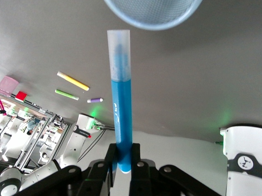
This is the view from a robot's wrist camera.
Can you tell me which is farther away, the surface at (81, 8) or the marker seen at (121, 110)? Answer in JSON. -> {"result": "surface at (81, 8)"}
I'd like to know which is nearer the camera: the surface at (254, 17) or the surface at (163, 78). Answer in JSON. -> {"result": "surface at (254, 17)"}
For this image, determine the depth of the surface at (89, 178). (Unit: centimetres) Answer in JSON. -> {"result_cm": 10.2}
